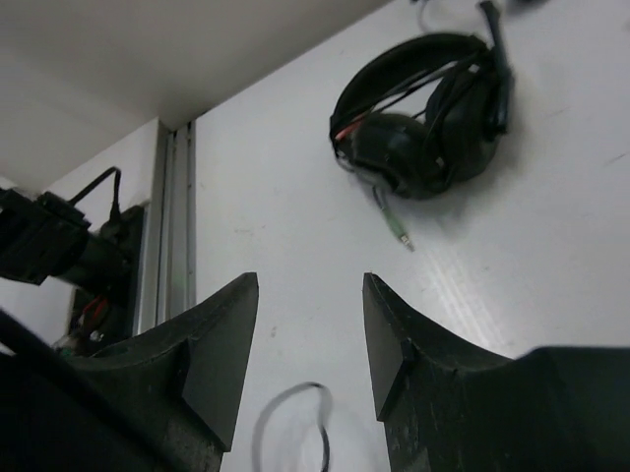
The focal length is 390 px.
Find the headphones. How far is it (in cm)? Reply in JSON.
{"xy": [409, 157], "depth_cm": 28.1}
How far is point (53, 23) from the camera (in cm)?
51.3
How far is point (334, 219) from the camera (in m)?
0.368
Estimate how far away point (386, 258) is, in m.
0.321
